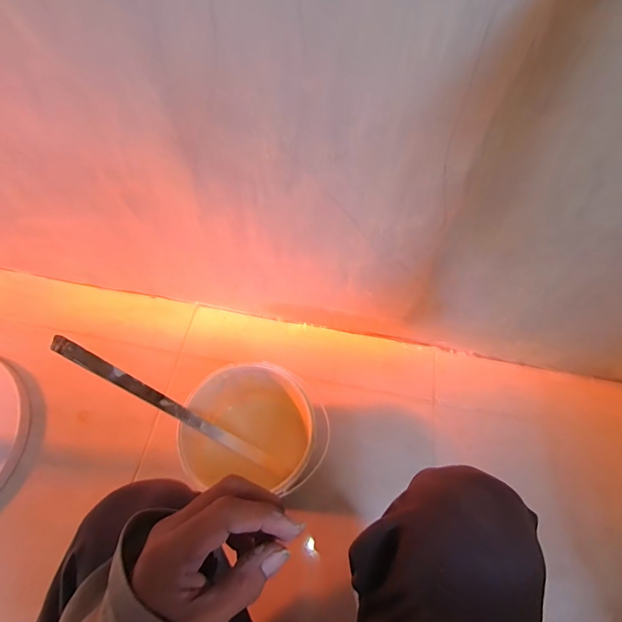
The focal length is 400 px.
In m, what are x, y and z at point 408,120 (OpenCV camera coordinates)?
(0.097, -0.188, 0.393)

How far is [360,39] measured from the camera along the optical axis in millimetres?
339

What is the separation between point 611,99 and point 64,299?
0.972 m

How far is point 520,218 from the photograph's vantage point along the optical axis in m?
0.491

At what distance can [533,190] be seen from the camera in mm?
451

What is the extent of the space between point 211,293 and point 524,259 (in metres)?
0.569

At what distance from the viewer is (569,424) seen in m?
0.742

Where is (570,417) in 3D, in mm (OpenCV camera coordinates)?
(489, 201, 748)

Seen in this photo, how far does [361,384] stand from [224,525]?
56.2 cm

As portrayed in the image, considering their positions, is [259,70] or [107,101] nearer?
[259,70]

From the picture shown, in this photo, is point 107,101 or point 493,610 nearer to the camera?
point 493,610

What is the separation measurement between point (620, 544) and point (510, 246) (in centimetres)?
54.3

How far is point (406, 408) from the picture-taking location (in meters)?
0.741

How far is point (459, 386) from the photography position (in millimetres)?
780

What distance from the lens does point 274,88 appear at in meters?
0.393

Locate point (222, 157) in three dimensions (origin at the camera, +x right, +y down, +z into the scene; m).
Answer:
(-0.106, -0.186, 0.479)

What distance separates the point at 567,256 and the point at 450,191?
0.646ft

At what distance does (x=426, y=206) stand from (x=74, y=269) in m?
0.742

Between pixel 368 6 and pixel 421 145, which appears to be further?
pixel 421 145

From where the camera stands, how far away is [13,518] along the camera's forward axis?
0.668 m

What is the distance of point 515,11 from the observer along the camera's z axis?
30.1cm

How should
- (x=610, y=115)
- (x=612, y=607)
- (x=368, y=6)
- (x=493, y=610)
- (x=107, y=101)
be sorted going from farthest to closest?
(x=612, y=607)
(x=107, y=101)
(x=610, y=115)
(x=368, y=6)
(x=493, y=610)

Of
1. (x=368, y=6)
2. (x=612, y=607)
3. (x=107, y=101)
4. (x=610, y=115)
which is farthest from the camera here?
(x=612, y=607)
